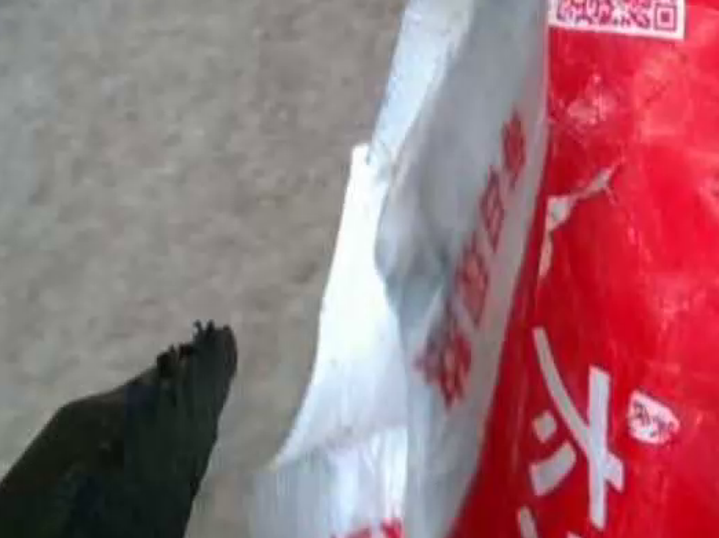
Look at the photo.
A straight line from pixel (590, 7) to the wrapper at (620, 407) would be 71 millimeters long.
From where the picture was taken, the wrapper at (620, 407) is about 115 millimeters away.
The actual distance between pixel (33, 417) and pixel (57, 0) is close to 103 millimeters.
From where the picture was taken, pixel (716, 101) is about 136 millimeters away.
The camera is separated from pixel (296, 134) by 175 millimeters.
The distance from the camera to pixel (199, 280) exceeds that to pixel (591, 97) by 27 millimeters.
